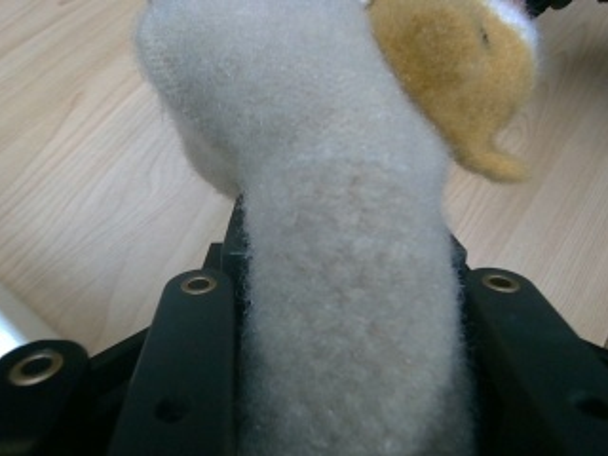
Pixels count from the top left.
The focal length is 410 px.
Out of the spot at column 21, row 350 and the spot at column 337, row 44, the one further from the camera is the spot at column 337, row 44.
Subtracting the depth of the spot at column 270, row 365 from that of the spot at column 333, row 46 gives two centimetres.
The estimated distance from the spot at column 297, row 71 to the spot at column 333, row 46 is one centimetre.
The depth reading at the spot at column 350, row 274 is seven centimetres.
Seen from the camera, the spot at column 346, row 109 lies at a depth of eight centimetres.
